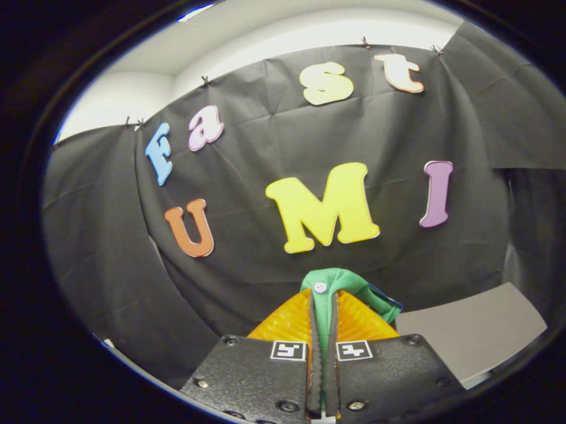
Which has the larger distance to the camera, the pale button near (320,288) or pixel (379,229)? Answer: pixel (379,229)
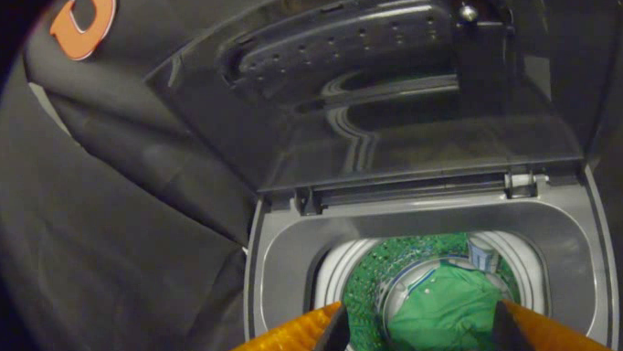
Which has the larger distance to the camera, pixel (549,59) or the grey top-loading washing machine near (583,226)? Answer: the grey top-loading washing machine near (583,226)
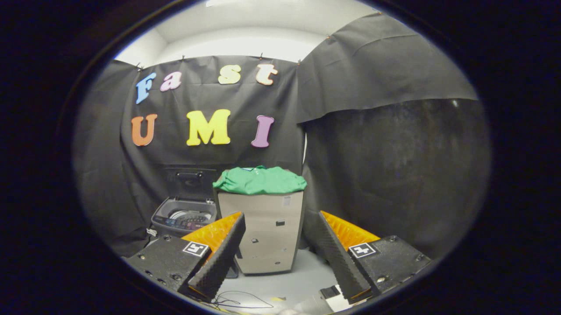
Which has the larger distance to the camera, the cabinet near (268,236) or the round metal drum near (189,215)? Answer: the round metal drum
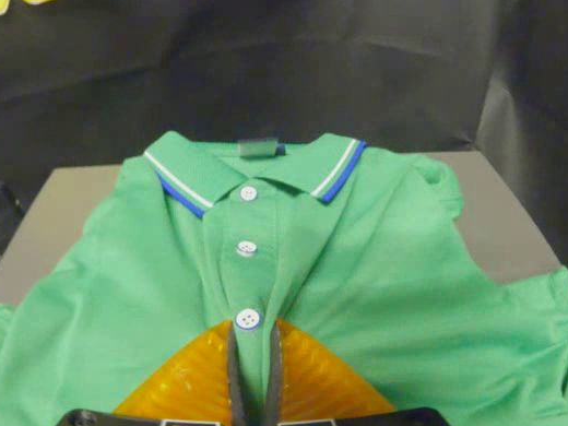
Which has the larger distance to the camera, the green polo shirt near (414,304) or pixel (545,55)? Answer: pixel (545,55)
